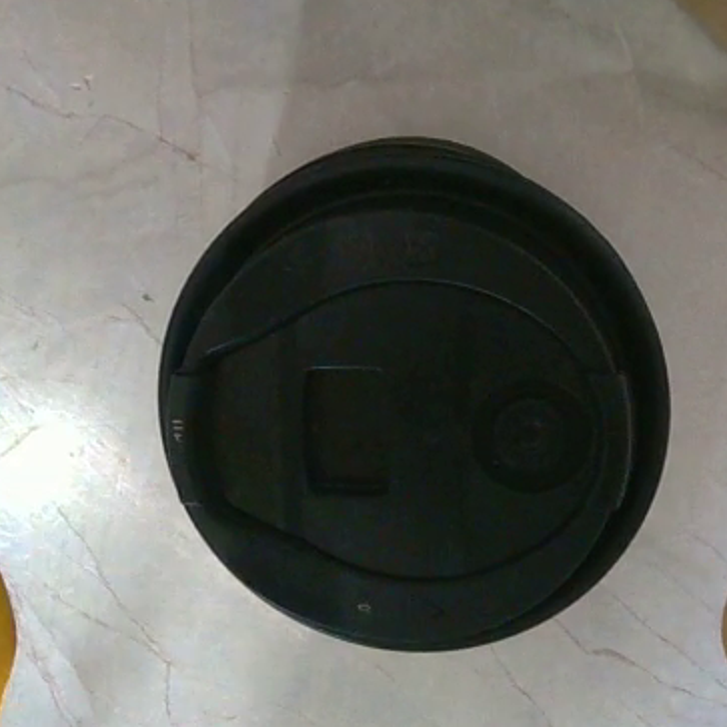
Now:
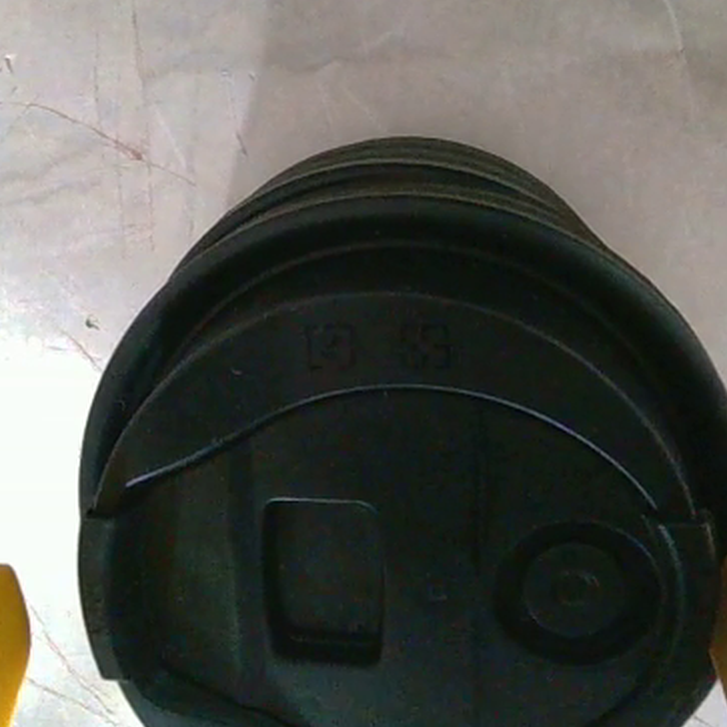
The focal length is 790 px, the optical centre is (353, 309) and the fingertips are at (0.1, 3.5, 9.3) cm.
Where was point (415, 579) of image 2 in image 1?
[414, 427]
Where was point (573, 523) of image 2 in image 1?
[528, 382]
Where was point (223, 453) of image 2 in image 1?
[276, 332]
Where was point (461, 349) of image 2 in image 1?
[449, 252]
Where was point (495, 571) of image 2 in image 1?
[472, 420]
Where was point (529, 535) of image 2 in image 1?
[497, 392]
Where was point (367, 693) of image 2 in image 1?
[378, 520]
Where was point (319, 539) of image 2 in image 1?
[343, 403]
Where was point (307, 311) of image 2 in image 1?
[340, 225]
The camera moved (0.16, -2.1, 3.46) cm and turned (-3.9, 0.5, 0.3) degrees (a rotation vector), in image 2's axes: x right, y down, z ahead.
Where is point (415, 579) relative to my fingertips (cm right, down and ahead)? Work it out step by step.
Same point in image 1: (414, 427)
Lens distortion: small
Corrected for the turn = (414, 427) rotated by (3.9, -0.5, -0.3) degrees = (407, 372)
Disparity in y = 372 − 579 = -207 px
Pixels from centre = 372 − 309 = 63 px
Depth = (focal length × move down − pixels from centre × move ahead) / disparity = (790 × (-2.1) − 63 × 3.46) / (-207) = (-1659 − 217.98) / (-207) = -1876.98 / (-207) = 9.1 cm
Right of the camera = (x − centre x) × depth / focal length = (415 − 353) × 9.1 / 790 = 0.7 cm
Down from the camera = (y − centre y) × depth / focal length = (579 − 309) × 9.1 / 790 = 3.1 cm
Offset = (right, down, depth) − fingertips = (0.7, 3.1, 9.1) − (0.1, 3.5, 9.3) = (0.6, -0.4, -0.2) cm
Is that point where the fingertips would close? yes
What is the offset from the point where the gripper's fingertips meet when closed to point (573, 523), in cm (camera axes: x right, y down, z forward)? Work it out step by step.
Same point in image 1: (528, 382)
Lens distortion: small
Corrected for the turn = (528, 382) rotated by (3.9, -0.5, -0.3) degrees = (520, 327)
Disparity in y = 327 − 523 = -196 px
Pixels from centre = 327 − 309 = 18 px
Depth = (focal length × move down − pixels from centre × move ahead) / disparity = (790 × (-2.1) − 18 × 3.46) / (-196) = (-1659 − 62.28) / (-196) = -1721.28 / (-196) = 8.8 cm
Right of the camera = (x − centre x) × depth / focal length = (573 − 353) × 8.8 / 790 = 2.5 cm
Down from the camera = (y − centre y) × depth / focal length = (523 − 309) × 8.8 / 790 = 2.4 cm
Offset = (right, down, depth) − fingertips = (2.5, 2.4, 8.8) − (0.1, 3.5, 9.3) = (2.4, -1.1, -0.5) cm
Is that point where the fingertips would close? maybe
